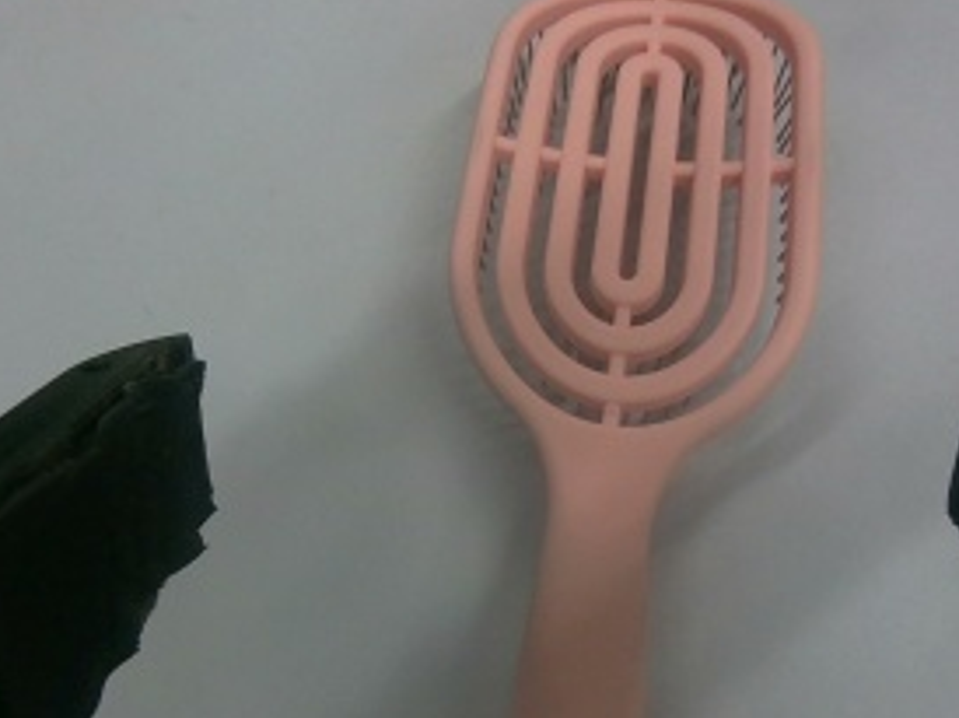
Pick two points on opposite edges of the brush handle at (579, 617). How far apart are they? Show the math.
Real size ~ 2.0 cm
Edges: (533, 613), (644, 623)
Apparent size = sqrt((644 - 533)**2 + (623 - 613)**2) = 111 px
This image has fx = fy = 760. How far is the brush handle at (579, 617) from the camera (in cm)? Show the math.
Depth = focal length * real size / apparent size = 760 * 2.0 / 111 = 13.7 cm
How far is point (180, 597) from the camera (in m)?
0.174
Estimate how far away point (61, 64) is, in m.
0.238
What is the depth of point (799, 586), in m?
0.157
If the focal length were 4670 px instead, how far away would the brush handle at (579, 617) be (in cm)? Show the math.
Depth = focal length * real size / apparent size = 4670 * 2.0 / 111 = 84.1 cm
